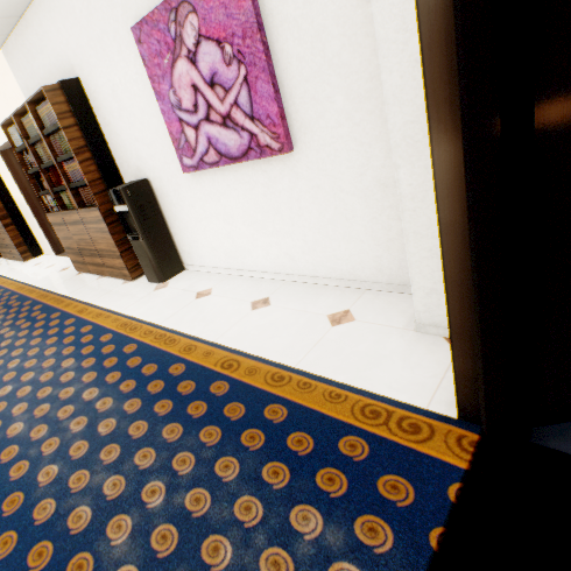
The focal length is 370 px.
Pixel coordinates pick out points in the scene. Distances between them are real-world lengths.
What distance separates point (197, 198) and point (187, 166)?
342 mm

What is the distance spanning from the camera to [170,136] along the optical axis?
319 cm

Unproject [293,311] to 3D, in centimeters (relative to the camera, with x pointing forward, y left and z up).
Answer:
(279, -5, -19)

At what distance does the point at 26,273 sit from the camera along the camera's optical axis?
252 inches

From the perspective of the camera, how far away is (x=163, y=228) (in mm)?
3996

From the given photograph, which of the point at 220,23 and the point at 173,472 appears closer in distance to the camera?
the point at 173,472

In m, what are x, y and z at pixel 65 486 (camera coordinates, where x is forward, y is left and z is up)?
(1.80, 1.11, -1.01)

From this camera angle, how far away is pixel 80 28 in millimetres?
3275

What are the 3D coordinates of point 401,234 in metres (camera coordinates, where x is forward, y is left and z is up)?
(2.44, -0.73, 0.32)

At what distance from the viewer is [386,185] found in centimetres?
233

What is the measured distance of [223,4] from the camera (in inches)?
89.6

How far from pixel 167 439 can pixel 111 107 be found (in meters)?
3.31

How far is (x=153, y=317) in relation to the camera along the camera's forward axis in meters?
3.33

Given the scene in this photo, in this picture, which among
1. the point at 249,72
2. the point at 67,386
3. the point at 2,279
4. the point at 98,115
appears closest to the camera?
the point at 249,72

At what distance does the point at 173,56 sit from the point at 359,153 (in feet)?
5.38

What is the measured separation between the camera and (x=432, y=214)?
1841 mm

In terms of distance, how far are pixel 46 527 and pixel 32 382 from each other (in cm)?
154

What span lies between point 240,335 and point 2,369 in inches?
89.9

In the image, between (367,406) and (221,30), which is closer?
(367,406)

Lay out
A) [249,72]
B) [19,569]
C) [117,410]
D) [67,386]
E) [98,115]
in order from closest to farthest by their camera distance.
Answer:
[19,569] → [117,410] → [249,72] → [67,386] → [98,115]

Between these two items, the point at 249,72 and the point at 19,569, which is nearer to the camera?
the point at 19,569

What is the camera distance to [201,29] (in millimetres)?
2462

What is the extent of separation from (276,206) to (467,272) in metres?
1.87
